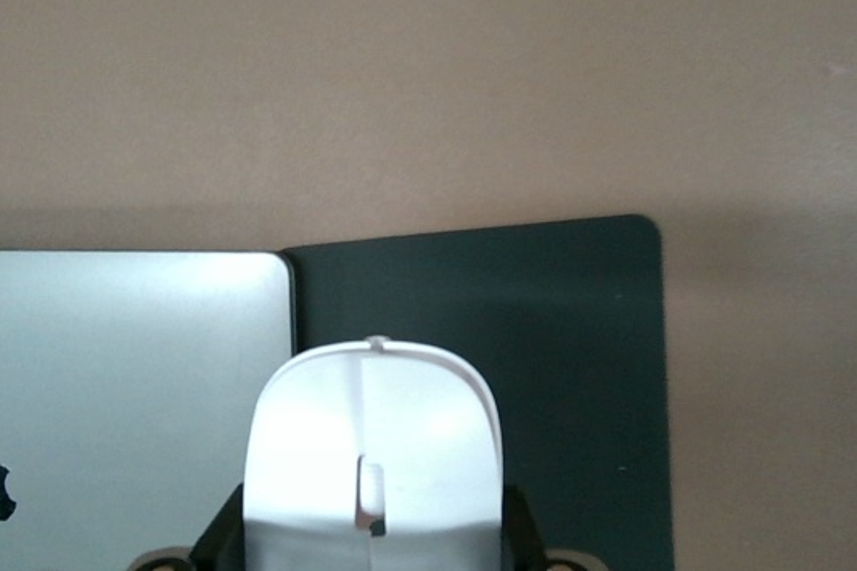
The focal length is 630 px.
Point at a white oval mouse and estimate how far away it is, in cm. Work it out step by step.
Pixel: (373, 478)
Endpoints: (245, 509), (500, 507)
Apparent span = sqrt((500 - 245)**2 + (509 - 507)**2) = 255 px
True span ~ 5.3 cm
Distance = focal length * true span / apparent span = 630 * 5.3 / 255 = 13.1 cm
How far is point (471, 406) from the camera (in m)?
0.125
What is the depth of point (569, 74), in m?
0.246
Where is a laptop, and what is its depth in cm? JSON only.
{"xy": [81, 386], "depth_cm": 27.4}
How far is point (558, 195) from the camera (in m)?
0.253
